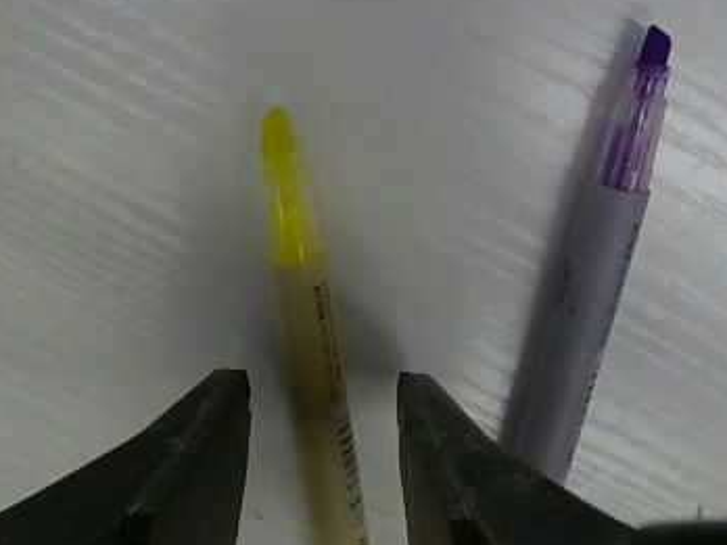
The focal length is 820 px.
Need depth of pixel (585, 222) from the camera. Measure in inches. It's 5.5 inches away.
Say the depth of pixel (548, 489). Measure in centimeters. Estimated at 9.0 centimeters.
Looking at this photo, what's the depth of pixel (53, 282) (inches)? Pixel (53, 282) sits about 5.8 inches away.
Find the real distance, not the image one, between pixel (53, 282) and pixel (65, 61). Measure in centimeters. About 3.9 centimeters apart.
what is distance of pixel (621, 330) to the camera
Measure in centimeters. It's about 15.3 centimeters away.
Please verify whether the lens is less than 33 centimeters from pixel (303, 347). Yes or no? Yes.
